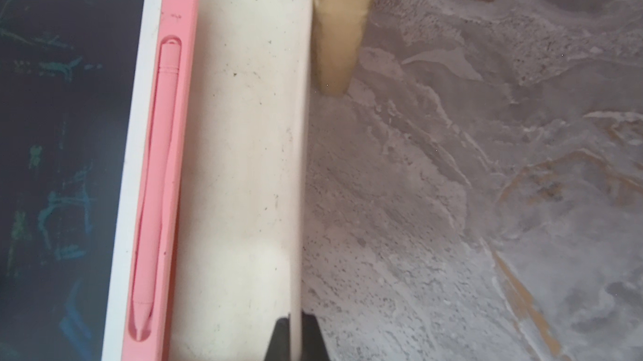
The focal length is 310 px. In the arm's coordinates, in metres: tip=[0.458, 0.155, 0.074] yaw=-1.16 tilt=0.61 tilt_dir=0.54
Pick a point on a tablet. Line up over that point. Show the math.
Tablet: at (17, 117)
Going straight down, the gripper lands at: (304, 287)
Offset right in the image ~ -0.124 m
Offset up in the image ~ 0.070 m
Image right, in the arm's axes = (cos(yaw), sin(yaw)) = (cos(-1.16), sin(-1.16)) = (0.399, -0.917)
Image up, in the arm's axes = (-sin(yaw), cos(yaw)) = (0.917, 0.399)
Move = offset right * image right + offset up * image up = -0.124 * (0.399, -0.917) + 0.070 * (0.917, 0.399) = (0.015, 0.142) m
New position = tip + move = (0.458, 0.155) + (0.015, 0.142) = (0.473, 0.297) m
Length of the move = sqrt(0.015**2 + 0.142**2) = 0.143 m
Lined up to begin with (within 0.02 m)? 0.143 >= 0.02, so no
